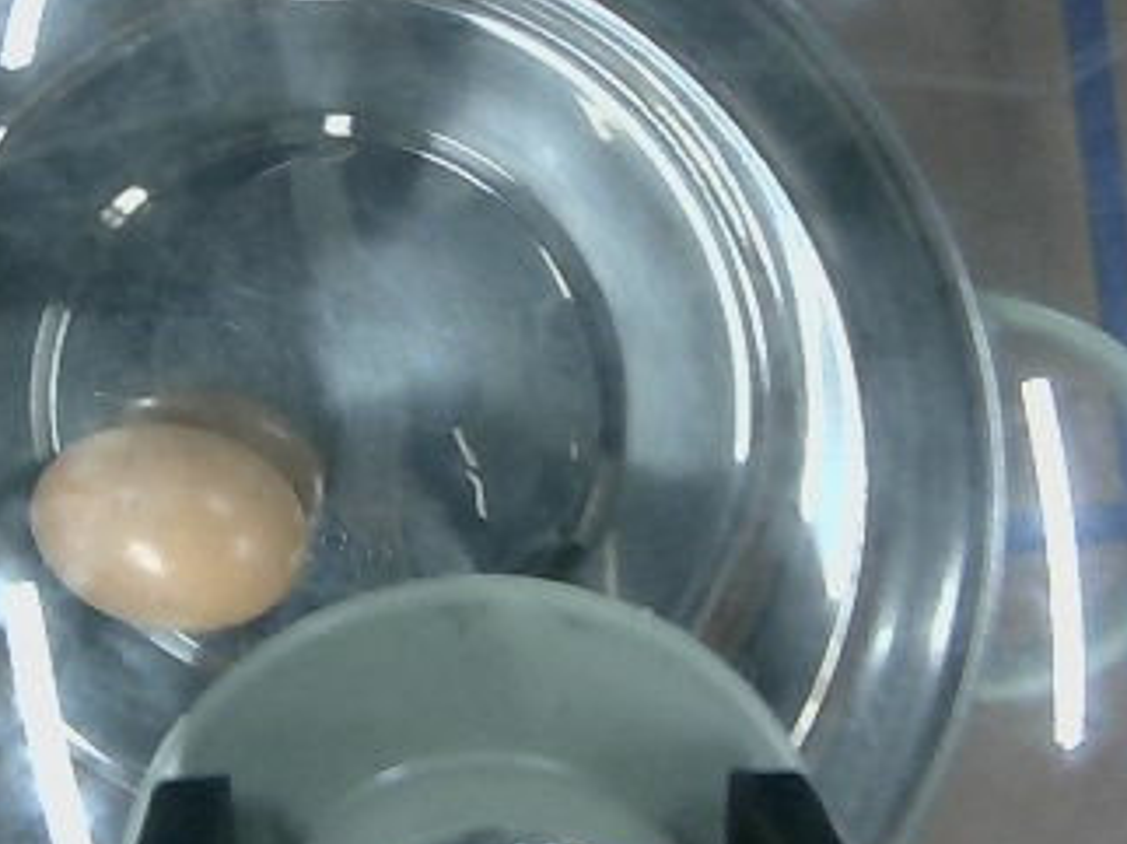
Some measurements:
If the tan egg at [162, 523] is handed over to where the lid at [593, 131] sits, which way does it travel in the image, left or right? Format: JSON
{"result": "right"}
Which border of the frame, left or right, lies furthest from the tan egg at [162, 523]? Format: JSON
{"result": "right"}
